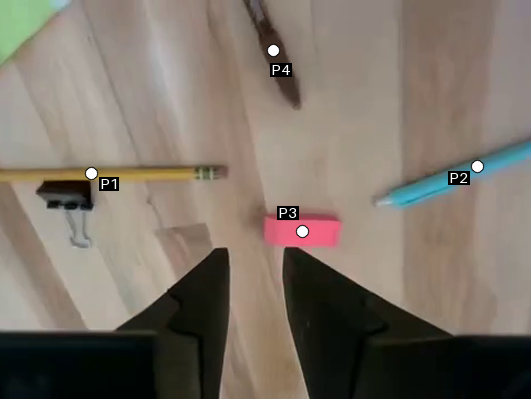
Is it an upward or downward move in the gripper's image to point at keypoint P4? Move the hand up.
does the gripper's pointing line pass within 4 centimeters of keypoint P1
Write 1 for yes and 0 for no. 0
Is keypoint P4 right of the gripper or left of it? For keypoint P4, it's right.
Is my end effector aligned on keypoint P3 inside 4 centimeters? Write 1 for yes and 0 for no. 0
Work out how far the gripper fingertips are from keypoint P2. About 18.2 centimeters straight-line.
